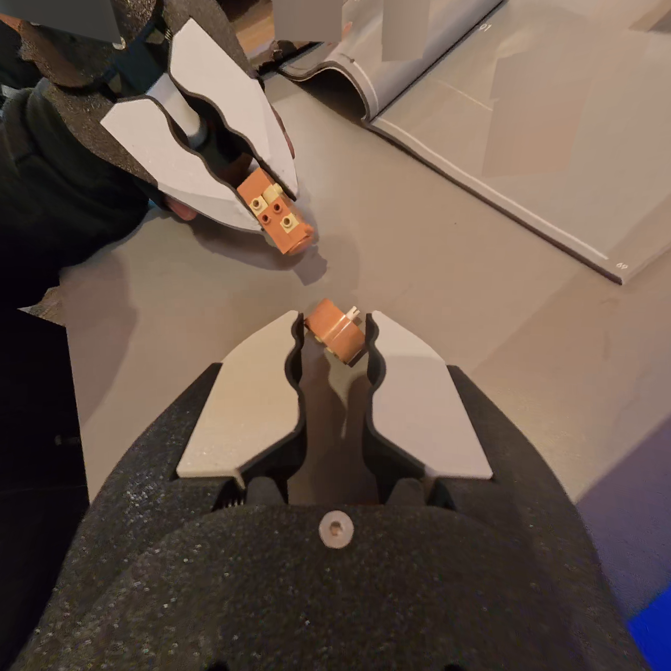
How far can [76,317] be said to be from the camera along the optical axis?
0.876ft

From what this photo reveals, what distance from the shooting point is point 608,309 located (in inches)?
5.00

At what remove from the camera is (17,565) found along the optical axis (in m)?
0.17

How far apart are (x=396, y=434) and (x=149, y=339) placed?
8.86 inches

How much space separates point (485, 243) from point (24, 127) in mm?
337

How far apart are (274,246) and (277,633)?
0.20 m

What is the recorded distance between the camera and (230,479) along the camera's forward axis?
62 millimetres

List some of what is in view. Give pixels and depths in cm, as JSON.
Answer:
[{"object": "round brown block", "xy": [336, 336], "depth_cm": 13.1}]

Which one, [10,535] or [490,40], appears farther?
[490,40]

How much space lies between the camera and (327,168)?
0.705ft

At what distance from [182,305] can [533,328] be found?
23.5cm

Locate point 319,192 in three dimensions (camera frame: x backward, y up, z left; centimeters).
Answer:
(-21.1, 10.7, 1.2)

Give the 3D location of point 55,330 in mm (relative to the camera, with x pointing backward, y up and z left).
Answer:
(-283, 5, 282)

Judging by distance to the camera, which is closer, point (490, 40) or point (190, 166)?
point (190, 166)

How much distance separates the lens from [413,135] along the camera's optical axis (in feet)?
0.62

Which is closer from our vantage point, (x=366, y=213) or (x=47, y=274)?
(x=366, y=213)

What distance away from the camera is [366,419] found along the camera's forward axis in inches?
2.98

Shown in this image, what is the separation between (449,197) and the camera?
0.17 meters
